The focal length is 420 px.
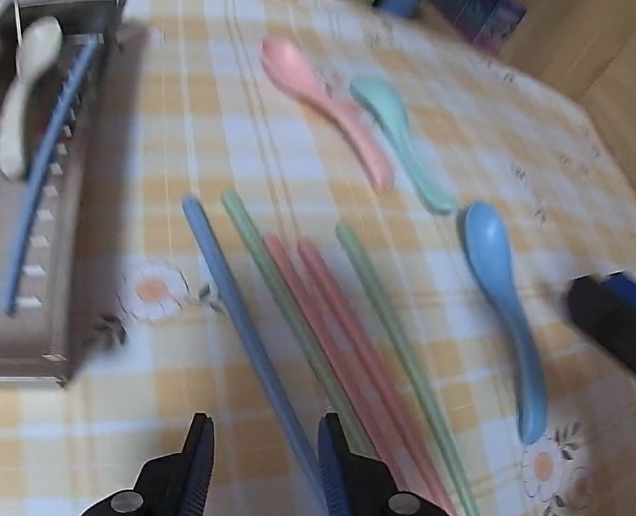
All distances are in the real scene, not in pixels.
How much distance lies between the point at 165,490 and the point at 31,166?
0.194 metres

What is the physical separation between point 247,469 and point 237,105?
21.9 centimetres

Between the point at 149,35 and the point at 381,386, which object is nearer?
the point at 381,386

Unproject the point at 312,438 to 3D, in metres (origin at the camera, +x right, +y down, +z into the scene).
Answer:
(-0.001, 0.074, 0.162)

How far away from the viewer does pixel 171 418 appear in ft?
0.480

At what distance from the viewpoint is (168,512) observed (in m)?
0.066

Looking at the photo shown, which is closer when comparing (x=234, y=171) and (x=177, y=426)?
(x=177, y=426)

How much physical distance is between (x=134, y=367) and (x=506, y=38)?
738 mm

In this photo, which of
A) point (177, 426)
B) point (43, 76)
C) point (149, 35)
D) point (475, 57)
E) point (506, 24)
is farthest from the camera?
point (506, 24)

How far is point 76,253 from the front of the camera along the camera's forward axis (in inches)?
6.65

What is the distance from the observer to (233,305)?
0.595ft

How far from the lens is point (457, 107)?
37.7cm

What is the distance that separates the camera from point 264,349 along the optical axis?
0.176 metres

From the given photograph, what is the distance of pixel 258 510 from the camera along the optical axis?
138 mm

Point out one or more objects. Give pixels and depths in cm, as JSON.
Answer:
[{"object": "cream plastic spoon", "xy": [22, 103], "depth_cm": 17.8}]

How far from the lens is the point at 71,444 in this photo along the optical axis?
12.6 cm

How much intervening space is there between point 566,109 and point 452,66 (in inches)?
10.39

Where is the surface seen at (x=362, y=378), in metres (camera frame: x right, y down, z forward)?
(0.021, 0.054, 0.185)
